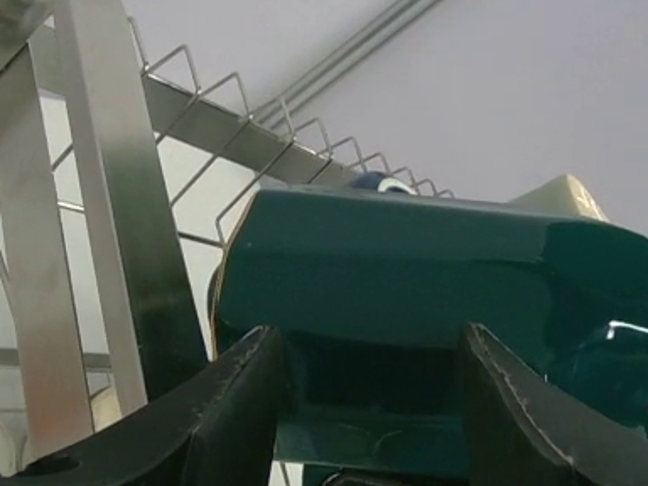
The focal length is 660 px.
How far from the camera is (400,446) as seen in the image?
16.7 cm

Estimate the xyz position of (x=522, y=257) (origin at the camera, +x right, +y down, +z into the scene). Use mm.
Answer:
(49, 4, 159)

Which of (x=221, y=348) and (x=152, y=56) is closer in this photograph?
(x=221, y=348)

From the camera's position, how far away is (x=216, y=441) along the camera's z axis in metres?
0.093

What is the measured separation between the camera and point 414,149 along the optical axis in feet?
3.157

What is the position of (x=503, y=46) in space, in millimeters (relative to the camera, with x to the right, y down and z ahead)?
(245, -267, 887)

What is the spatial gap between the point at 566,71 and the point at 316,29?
34.2cm

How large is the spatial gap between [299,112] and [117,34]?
2.911 feet

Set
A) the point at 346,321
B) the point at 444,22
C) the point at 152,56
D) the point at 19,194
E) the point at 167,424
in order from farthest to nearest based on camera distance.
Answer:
the point at 444,22
the point at 152,56
the point at 19,194
the point at 346,321
the point at 167,424

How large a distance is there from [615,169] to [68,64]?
0.773 meters

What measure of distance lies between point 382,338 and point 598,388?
5.3cm

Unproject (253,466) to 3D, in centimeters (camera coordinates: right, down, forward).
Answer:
(-1.2, 4.0, 11.8)

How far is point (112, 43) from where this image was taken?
0.187m

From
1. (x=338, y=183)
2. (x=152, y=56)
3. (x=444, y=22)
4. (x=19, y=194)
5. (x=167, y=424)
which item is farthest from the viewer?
(x=444, y=22)

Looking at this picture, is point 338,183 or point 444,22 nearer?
point 338,183

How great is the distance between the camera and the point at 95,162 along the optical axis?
0.531 ft

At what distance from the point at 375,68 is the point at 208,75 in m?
0.251

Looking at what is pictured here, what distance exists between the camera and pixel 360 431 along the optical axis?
0.165 m

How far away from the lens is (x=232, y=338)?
16.0 cm

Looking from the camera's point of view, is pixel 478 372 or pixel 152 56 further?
pixel 152 56

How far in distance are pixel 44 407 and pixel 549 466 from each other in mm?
159

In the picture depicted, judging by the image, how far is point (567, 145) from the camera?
84.4 centimetres

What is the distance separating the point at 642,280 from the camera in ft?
0.508
